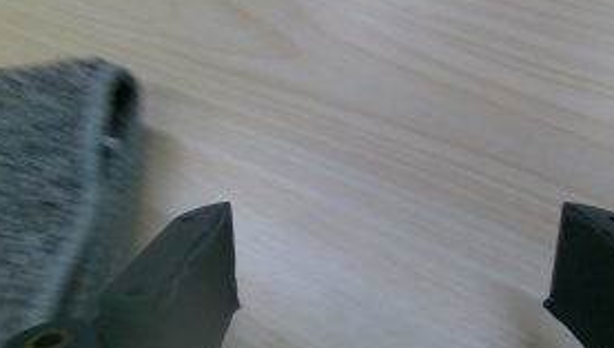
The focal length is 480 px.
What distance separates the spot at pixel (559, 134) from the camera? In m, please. roughly 0.139 metres
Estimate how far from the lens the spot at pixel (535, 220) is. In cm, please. roughly 12.5 centimetres
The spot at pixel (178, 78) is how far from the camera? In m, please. roughly 0.178 metres
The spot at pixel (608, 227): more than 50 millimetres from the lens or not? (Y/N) Y
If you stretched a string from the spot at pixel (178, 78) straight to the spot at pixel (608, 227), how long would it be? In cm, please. roughly 14.6 centimetres
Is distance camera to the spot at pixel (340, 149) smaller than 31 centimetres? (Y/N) Y
